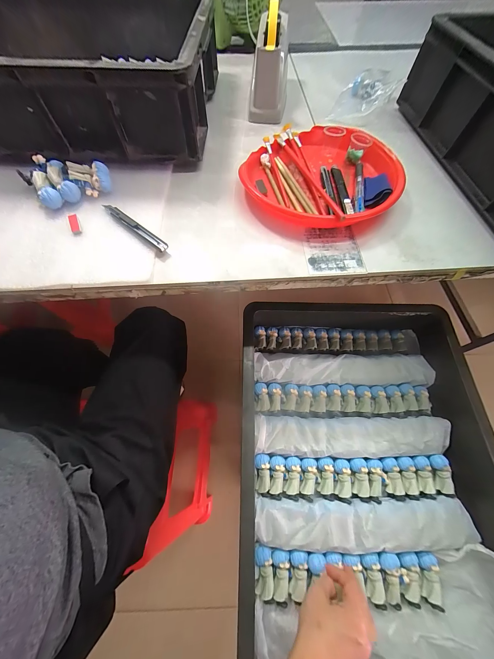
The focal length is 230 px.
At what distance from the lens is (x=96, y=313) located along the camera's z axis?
0.979 metres

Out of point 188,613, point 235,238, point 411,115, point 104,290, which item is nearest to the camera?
point 104,290

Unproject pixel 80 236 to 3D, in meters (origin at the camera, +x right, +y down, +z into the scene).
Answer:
(-0.240, -0.134, 0.326)

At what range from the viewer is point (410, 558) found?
0.348 metres

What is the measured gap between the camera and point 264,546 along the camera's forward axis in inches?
14.04

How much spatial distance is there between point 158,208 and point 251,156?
18.8cm

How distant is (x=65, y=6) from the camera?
0.496 meters

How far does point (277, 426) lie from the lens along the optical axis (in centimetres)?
41.6

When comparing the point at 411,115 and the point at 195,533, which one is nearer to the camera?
the point at 411,115

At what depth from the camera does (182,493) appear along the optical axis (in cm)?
82.5

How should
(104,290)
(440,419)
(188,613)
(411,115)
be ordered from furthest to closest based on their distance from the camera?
1. (188,613)
2. (411,115)
3. (440,419)
4. (104,290)

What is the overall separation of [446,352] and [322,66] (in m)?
0.899

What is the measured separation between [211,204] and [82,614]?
1.840 feet

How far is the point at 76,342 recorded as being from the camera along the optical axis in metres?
0.593

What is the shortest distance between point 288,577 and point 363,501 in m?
0.163

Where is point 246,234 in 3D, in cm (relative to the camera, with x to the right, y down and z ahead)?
(-0.1, -14.3, 34.0)

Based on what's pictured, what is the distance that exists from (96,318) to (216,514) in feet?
3.114

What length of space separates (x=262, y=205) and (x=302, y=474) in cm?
45.2

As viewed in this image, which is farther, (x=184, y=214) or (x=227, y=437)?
(x=227, y=437)

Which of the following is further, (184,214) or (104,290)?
(184,214)

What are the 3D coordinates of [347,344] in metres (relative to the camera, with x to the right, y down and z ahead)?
(0.220, 0.033, 0.493)

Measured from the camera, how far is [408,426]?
41.0 cm

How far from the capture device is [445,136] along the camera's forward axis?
1.306 ft
